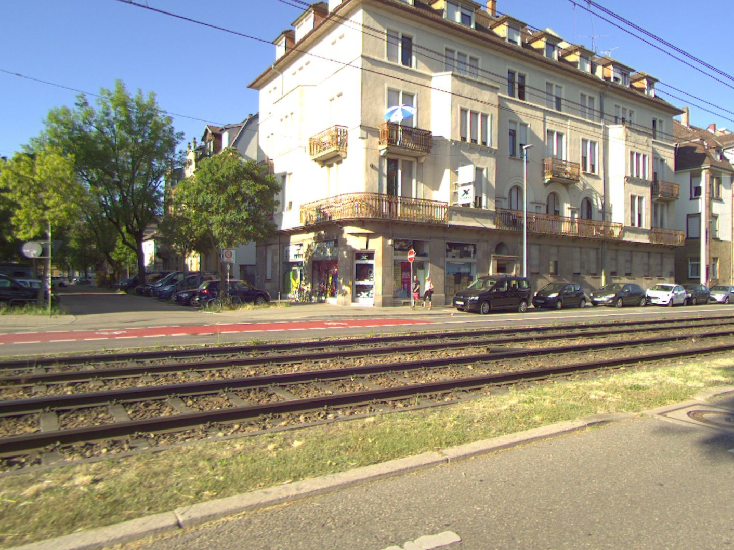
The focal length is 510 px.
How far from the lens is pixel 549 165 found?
35502mm

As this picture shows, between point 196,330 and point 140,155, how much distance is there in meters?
31.9

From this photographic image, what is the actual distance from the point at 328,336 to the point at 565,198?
2902 cm

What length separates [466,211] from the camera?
29910 mm

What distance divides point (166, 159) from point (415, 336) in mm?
35054

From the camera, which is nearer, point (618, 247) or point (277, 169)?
point (277, 169)

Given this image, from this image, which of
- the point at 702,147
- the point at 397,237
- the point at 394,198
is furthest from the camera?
the point at 702,147

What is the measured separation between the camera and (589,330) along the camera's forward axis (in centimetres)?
1589

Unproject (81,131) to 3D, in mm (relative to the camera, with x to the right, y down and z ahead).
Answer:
(-22136, -10688, 39189)

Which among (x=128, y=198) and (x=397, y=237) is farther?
(x=128, y=198)

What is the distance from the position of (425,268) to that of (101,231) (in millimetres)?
39991

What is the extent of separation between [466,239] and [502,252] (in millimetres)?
3613

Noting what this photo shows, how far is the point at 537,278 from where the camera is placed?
113 ft

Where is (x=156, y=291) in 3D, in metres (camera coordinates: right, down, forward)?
(-13.77, 1.05, 33.29)

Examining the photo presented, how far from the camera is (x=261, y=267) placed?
37115mm

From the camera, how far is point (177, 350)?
9.41 meters

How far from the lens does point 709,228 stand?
4885cm

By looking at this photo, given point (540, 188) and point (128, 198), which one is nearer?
point (540, 188)

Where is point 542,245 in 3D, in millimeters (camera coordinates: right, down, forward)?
(11915, -1925, 34878)

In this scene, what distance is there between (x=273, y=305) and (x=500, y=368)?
59.9 feet

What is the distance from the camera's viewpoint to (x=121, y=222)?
49.8 m

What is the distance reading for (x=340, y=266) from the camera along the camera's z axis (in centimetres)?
2782

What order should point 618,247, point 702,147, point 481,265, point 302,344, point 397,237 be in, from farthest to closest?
point 702,147 → point 618,247 → point 397,237 → point 481,265 → point 302,344
